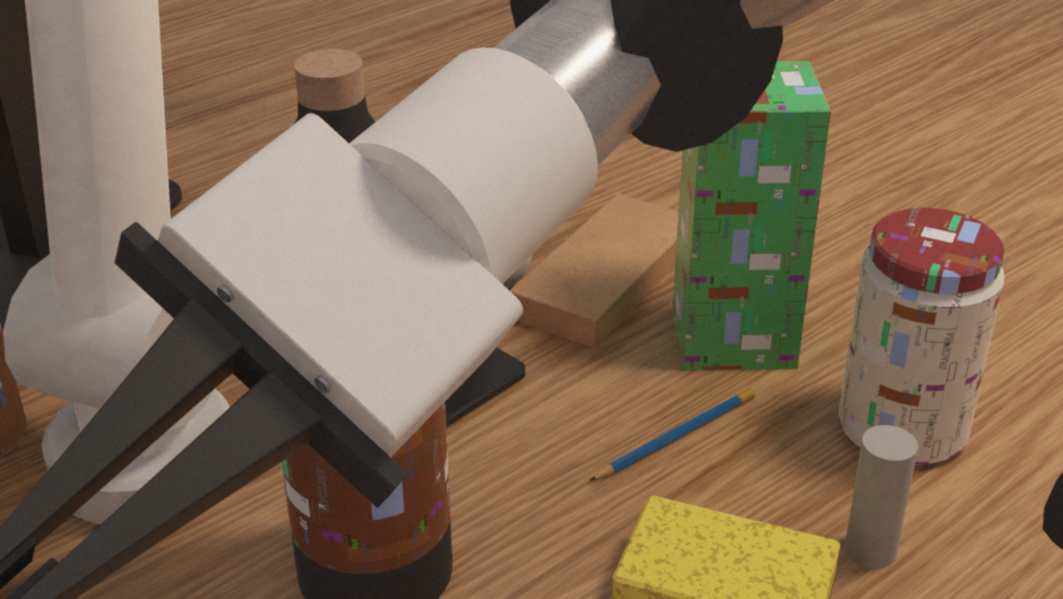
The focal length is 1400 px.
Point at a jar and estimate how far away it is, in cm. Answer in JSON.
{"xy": [922, 328], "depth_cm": 80.1}
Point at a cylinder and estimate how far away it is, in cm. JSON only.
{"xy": [880, 495], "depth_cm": 76.1}
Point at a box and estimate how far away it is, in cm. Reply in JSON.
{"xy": [600, 271], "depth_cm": 100.2}
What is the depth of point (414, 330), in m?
0.365
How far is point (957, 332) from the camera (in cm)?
80.1
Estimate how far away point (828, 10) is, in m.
1.456
